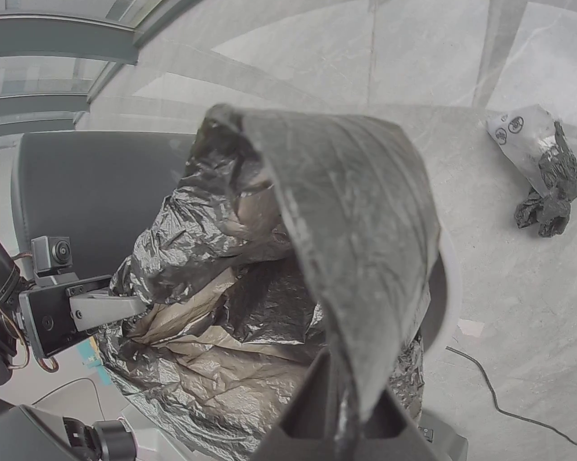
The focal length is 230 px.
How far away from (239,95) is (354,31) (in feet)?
1.028

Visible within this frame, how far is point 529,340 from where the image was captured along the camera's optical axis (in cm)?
25.6

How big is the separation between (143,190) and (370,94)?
399 millimetres

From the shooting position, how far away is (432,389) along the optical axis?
0.390m

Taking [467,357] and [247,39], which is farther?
[247,39]

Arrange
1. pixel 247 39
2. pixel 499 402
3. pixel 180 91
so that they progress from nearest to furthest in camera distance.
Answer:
pixel 499 402 → pixel 247 39 → pixel 180 91

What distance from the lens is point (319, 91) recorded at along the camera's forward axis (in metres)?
0.408

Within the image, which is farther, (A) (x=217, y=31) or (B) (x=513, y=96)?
(A) (x=217, y=31)

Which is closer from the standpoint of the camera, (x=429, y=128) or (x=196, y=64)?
(x=429, y=128)

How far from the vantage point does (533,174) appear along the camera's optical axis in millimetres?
194

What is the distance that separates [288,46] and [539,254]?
2.072 ft

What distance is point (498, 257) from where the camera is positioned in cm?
27.9

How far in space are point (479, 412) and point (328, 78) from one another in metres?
0.790

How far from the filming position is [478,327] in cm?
31.6

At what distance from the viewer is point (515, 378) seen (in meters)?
0.275

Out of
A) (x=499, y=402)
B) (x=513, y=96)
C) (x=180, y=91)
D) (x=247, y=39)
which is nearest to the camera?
(x=513, y=96)

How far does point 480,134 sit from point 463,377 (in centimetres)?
47.1

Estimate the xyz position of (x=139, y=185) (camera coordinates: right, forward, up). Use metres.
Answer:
(-0.229, 0.333, 0.066)

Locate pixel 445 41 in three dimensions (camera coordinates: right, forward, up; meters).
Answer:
(0.234, 0.250, 0.308)

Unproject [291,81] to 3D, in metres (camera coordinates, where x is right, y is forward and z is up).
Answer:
(-0.005, 0.444, 0.312)

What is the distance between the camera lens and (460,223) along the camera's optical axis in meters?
0.309

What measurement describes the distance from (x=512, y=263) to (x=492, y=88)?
28.5cm

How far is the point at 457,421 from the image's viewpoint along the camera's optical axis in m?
0.360
